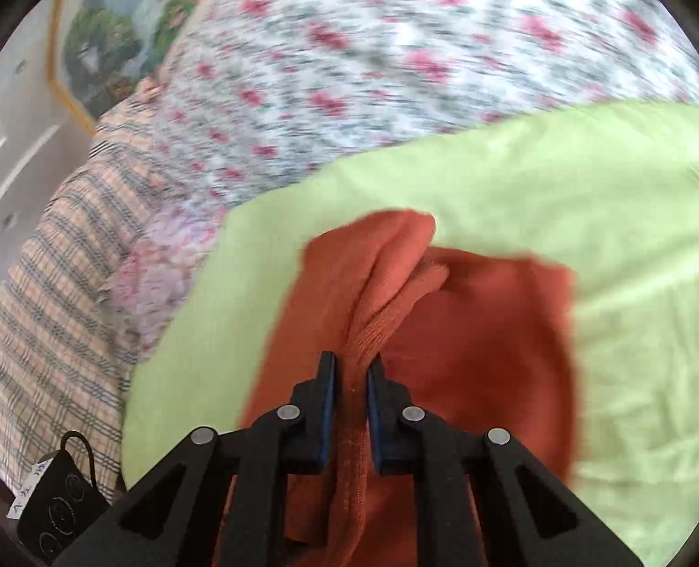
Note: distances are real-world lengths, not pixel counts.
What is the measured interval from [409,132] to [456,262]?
218 millimetres

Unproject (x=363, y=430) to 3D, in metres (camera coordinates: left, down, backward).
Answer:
(-0.005, 0.052, -0.090)

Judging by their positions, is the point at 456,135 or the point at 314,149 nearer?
the point at 456,135

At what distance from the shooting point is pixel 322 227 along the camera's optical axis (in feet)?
1.210

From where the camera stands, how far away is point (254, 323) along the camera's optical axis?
0.376 metres

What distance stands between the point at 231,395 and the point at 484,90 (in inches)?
19.35

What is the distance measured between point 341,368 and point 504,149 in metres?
0.273

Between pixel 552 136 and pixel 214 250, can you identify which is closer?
pixel 552 136

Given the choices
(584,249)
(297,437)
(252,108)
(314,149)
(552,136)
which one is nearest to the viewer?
(297,437)

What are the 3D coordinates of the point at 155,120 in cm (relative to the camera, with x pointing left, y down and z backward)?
(47.1, -40.2, -47.4)

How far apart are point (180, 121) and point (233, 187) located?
19.7 centimetres

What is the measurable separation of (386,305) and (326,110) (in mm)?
328

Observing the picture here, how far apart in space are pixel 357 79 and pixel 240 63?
174 millimetres

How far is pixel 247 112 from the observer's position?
0.355m

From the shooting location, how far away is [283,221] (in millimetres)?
438

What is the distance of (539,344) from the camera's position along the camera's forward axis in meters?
0.140

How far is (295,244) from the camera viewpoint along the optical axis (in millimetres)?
393

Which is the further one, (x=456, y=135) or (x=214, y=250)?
(x=214, y=250)

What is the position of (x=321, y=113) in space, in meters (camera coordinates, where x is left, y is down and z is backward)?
(0.039, -0.239, -0.340)

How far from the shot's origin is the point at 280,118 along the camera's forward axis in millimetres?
357

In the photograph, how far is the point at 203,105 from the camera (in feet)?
1.204

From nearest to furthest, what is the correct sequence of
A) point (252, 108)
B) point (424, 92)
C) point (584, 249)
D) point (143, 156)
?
point (584, 249) < point (424, 92) < point (252, 108) < point (143, 156)

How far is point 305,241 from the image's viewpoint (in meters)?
0.382
